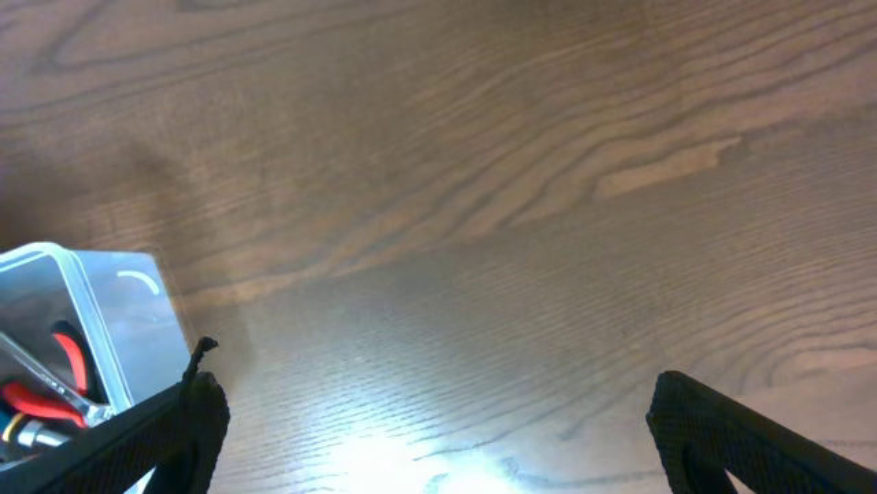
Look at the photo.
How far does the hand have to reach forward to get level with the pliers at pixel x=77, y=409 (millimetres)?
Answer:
203
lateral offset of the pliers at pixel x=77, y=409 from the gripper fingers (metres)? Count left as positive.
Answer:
+0.299
